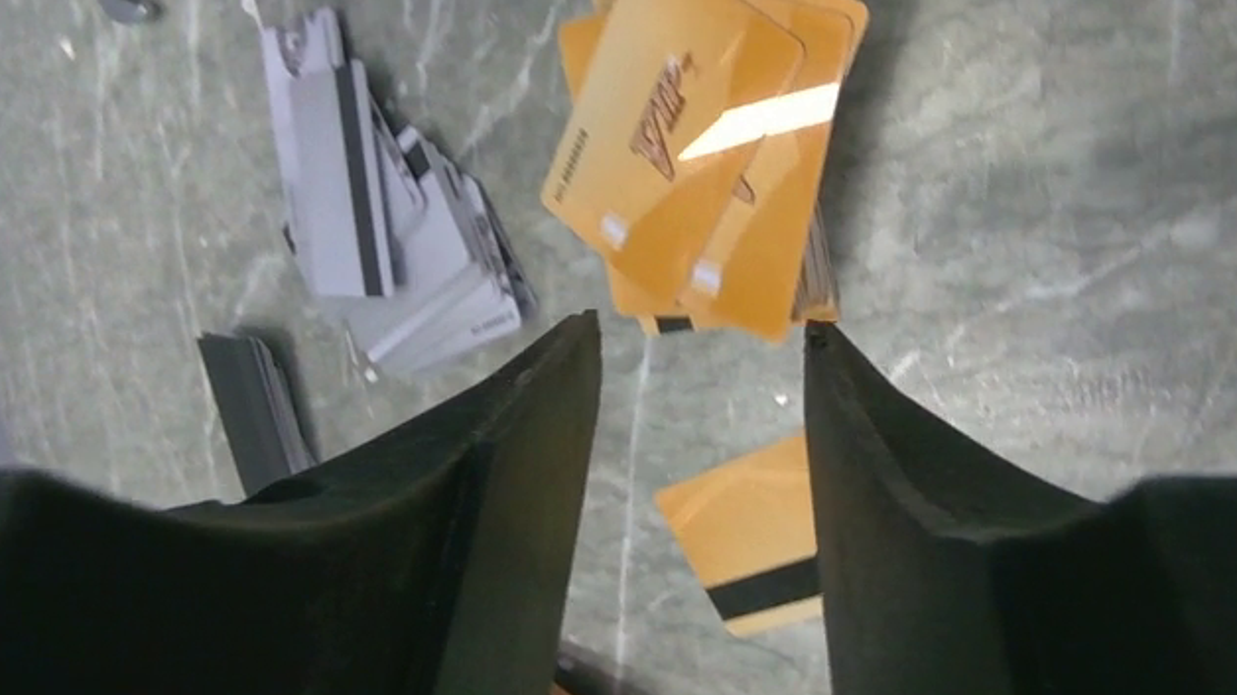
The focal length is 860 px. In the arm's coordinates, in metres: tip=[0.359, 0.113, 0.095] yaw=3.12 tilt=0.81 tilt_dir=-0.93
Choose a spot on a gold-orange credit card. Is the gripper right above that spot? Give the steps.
Gold-orange credit card: at (694, 56)
Going straight down, the gripper lands at: (893, 229)
Gap right in the picture ~ -0.047 m
Gap up in the picture ~ 0.043 m
Picture right, in the arm's axes = (cos(yaw), sin(yaw)) = (cos(3.12), sin(3.12)) = (-1.000, 0.022)
Picture up, in the arm's axes = (-sin(yaw), cos(yaw)) = (-0.022, -1.000)
Move = gap right * picture right + gap up * picture up = -0.047 * (-1.000, 0.022) + 0.043 * (-0.022, -1.000) = (0.046, -0.044) m
Target = tip + move = (0.359, 0.113) + (0.046, -0.044) = (0.405, 0.069) m
Distance to move = sqrt(0.046**2 + (-0.044)**2) = 0.064 m
Lined up (within 0.02 m)? 0.064 >= 0.02, so no
